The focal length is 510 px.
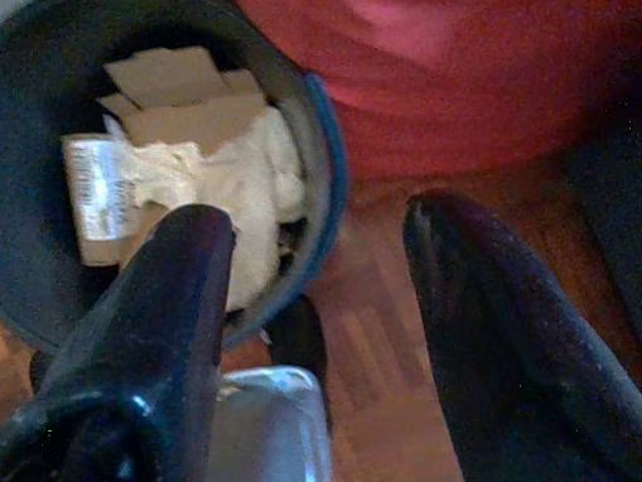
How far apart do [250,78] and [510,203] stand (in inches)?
14.13

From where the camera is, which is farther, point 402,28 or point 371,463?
point 371,463

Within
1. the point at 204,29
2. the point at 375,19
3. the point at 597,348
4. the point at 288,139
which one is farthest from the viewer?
the point at 288,139

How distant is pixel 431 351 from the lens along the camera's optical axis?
8.9cm

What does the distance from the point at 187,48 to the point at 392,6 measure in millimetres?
230

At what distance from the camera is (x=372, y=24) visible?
0.286 m

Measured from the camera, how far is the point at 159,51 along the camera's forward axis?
433 mm

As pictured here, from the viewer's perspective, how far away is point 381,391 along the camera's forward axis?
2.099 ft

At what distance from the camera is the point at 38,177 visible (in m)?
0.462

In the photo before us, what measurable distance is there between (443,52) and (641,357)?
20.19 inches

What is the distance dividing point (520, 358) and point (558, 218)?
2.076ft

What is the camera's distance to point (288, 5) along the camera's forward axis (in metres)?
0.297

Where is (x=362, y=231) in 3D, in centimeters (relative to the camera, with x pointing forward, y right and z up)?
(63.4, 5.0, 1.1)

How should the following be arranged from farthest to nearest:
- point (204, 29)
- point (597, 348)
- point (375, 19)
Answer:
1. point (204, 29)
2. point (375, 19)
3. point (597, 348)

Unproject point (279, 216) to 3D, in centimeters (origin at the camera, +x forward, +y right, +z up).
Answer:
(46.9, -3.9, 2.2)

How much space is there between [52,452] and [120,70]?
45.5cm

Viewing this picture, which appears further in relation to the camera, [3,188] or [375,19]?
[3,188]

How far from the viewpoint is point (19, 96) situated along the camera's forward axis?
0.410 metres

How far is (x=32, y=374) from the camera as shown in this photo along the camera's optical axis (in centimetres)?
63.7

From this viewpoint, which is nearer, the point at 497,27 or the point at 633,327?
the point at 497,27

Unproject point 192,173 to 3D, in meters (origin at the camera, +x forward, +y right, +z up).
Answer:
(0.509, -0.130, 0.067)

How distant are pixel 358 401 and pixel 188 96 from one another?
0.414 metres

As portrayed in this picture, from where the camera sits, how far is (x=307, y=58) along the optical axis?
0.351 meters
